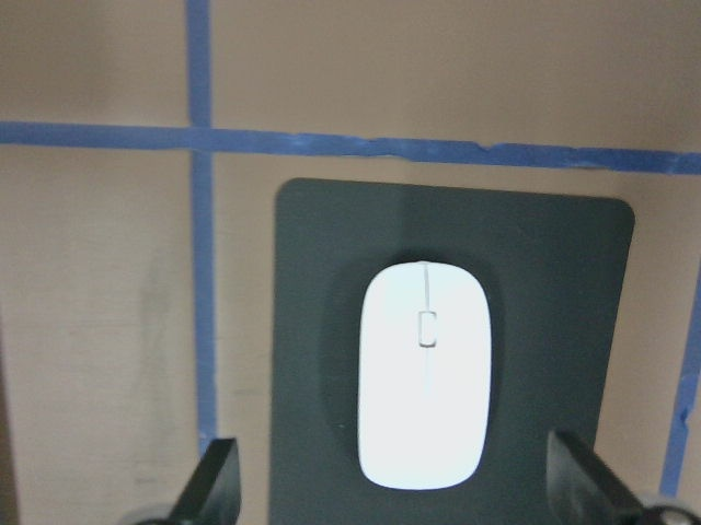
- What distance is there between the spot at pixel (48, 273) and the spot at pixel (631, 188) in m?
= 0.267
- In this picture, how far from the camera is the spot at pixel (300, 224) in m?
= 0.230
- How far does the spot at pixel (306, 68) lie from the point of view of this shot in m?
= 0.215
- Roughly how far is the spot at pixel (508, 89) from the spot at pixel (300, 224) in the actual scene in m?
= 0.108
